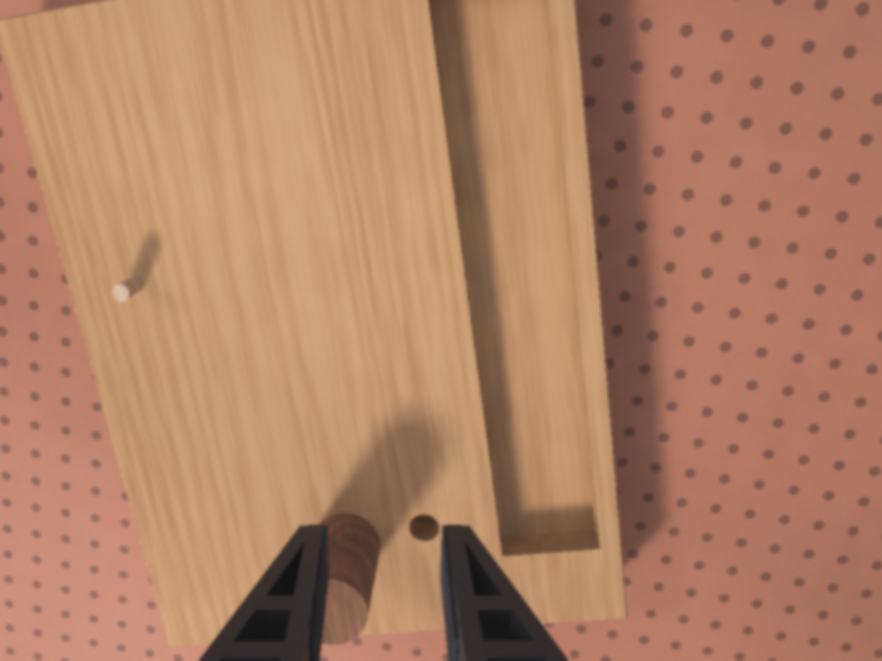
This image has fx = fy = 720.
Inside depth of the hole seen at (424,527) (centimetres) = 1
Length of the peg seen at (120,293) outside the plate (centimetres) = 1
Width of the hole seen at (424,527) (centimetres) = 1
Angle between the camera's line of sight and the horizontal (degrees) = 71
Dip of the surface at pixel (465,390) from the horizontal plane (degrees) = 0
